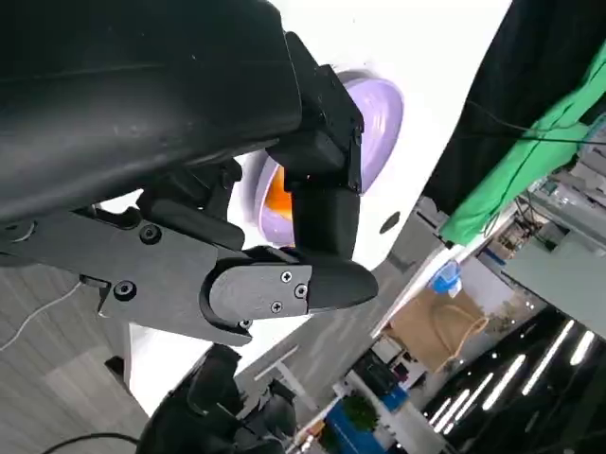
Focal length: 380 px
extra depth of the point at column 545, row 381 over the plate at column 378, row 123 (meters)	3.6
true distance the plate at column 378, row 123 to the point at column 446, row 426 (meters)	5.5
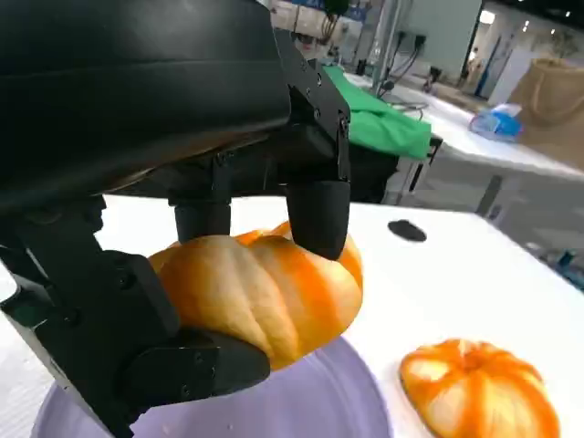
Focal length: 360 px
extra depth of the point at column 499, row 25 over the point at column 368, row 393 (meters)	4.5
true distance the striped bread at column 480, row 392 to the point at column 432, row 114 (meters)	1.0
